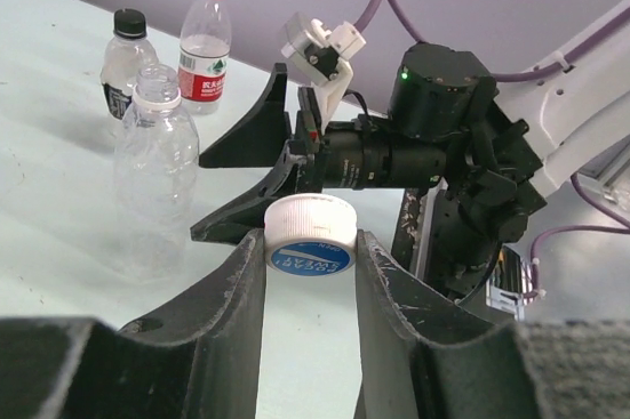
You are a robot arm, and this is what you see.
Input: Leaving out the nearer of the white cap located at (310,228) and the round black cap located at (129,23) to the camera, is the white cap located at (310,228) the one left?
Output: no
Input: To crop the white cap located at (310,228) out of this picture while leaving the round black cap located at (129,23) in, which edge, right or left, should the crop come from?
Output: right
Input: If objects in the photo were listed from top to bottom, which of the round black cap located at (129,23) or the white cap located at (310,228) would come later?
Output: the white cap
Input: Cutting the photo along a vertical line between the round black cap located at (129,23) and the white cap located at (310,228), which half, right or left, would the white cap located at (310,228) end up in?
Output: right
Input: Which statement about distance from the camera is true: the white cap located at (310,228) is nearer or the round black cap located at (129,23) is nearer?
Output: the white cap is nearer
